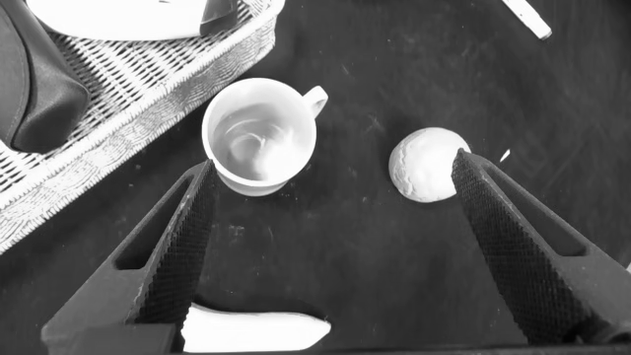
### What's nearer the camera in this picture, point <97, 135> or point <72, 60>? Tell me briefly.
Closer: point <97, 135>

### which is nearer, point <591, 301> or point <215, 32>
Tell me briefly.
Point <591, 301> is nearer.

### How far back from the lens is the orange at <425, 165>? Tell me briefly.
Roughly 28.2 centimeters.

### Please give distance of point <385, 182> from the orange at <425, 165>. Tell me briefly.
The distance is about 6.2 centimeters.

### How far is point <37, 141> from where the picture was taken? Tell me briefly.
Estimated at 24.9 centimeters.

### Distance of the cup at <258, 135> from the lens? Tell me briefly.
Estimated at 30.9 centimeters.

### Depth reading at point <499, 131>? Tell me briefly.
Estimated at 38.4 centimeters.

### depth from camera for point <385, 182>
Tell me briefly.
I'd say 33.7 centimeters.

